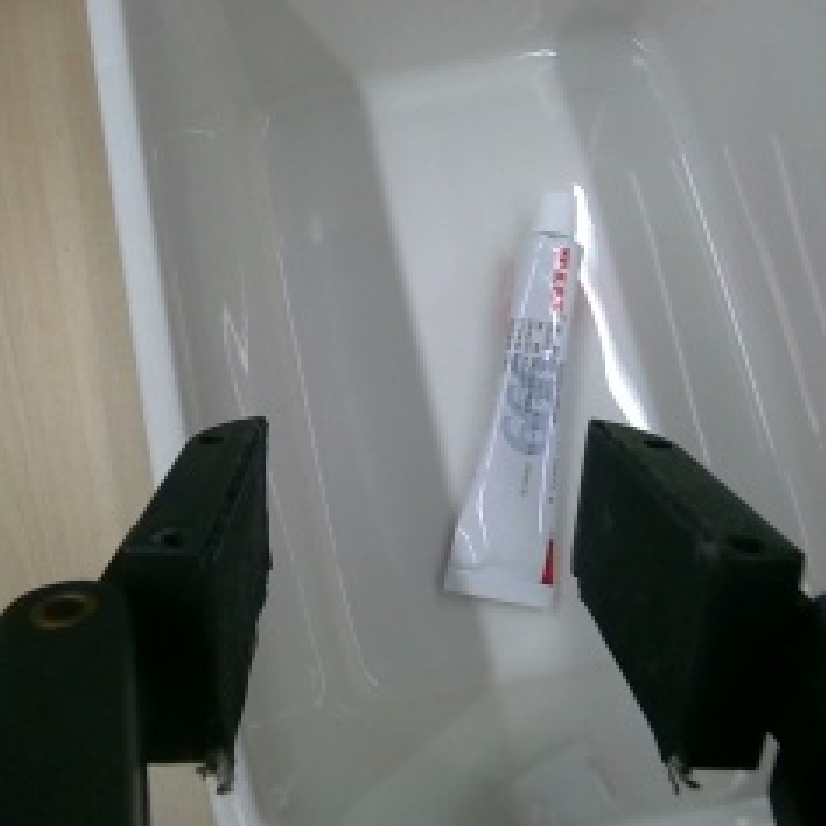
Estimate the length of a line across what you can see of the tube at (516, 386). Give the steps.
Real span: about 11.8 cm
Edges: (499, 600), (527, 248)
Span in pixels = sqrt((527 - 499)^2 + (600 - 248)^2) = 353 px
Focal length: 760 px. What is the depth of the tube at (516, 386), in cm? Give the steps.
Distance from the camera = focal length * real span / span in pixels = 760 * 11.8 / 353 = 25.4 cm
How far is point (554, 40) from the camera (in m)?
0.277
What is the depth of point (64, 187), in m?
0.288
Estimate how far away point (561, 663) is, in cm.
24.4
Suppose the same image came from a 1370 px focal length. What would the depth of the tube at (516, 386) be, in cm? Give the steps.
Distance from the camera = focal length * real span / span in pixels = 1370 * 11.8 / 353 = 45.8 cm
